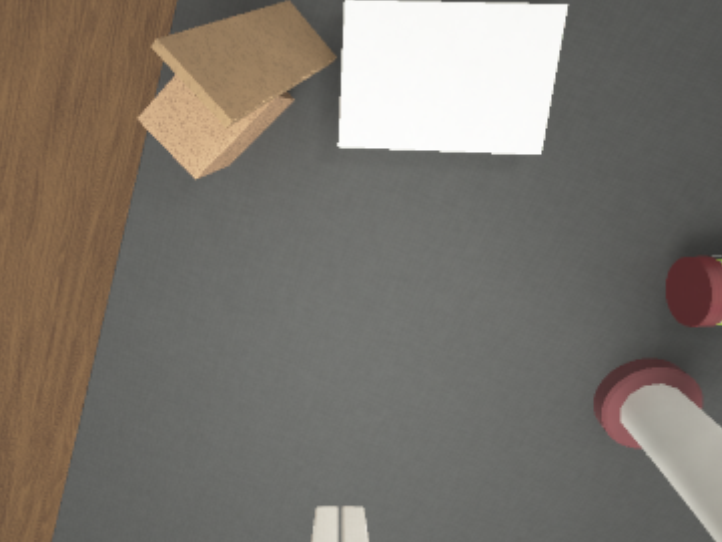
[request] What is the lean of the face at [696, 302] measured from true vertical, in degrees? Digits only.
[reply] 0
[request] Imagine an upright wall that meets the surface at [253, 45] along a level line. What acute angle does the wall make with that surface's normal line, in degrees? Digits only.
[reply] 66
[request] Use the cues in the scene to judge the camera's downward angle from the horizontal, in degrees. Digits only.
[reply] 72
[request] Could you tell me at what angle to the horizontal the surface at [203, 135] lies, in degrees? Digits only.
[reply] 0
